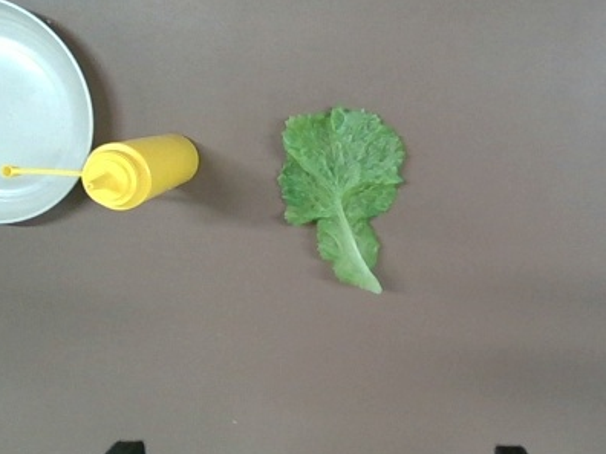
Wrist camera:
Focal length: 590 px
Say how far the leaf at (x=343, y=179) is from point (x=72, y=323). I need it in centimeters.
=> 31.0
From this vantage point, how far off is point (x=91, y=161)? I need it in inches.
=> 16.6
